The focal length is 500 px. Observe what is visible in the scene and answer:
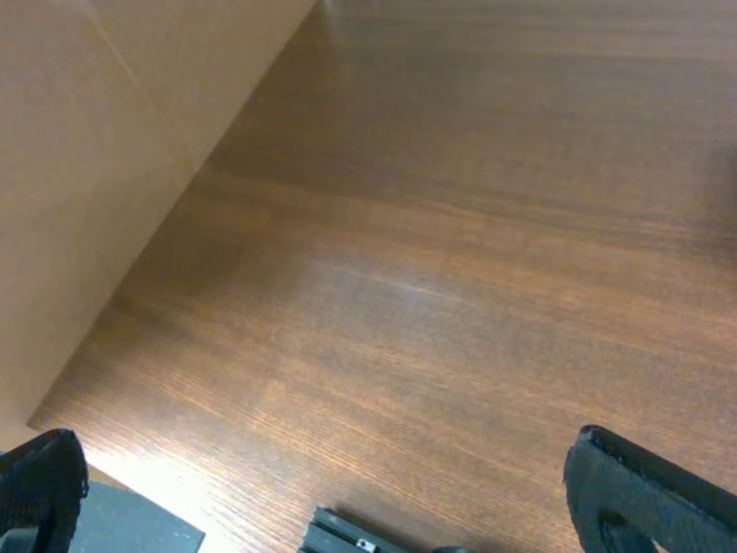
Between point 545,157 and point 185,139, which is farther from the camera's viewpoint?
point 185,139

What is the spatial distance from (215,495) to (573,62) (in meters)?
0.629

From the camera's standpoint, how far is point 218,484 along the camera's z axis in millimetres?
441

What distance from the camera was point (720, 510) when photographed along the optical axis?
64 millimetres

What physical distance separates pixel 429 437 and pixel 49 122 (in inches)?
18.70

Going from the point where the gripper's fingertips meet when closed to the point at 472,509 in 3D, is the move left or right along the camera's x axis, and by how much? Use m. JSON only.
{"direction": "right", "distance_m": 0.087}

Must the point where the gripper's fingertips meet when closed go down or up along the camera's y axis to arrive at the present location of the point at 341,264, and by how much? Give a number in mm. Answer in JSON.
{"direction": "up", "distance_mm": 46}

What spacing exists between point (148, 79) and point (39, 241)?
0.228 metres

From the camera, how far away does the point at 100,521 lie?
44.6 cm

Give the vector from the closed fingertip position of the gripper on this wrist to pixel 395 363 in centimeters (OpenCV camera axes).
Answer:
(3.2, 4.7, 37.3)

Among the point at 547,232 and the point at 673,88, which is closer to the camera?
the point at 547,232

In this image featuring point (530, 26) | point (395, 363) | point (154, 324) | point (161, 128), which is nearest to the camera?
point (395, 363)

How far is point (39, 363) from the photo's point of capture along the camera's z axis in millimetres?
522

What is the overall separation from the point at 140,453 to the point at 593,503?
482 mm

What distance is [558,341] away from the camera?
44.7cm

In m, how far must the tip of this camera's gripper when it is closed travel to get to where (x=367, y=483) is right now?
0.351

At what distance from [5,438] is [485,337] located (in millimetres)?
511

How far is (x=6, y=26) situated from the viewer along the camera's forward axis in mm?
424

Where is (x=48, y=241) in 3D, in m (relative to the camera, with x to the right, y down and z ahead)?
(-0.339, -0.037, 0.503)

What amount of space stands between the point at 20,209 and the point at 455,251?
439 mm

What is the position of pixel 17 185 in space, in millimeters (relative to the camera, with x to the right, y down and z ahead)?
(-344, -90, 463)

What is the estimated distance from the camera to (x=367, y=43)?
2.426 ft

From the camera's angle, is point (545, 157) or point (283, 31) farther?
point (283, 31)

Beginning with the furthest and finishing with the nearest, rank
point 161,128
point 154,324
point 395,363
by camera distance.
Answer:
point 161,128 → point 154,324 → point 395,363

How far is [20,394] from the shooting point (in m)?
0.509

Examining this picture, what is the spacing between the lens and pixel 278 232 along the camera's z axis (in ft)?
1.910

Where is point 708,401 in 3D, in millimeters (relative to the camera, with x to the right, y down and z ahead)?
(261, 97, 399)
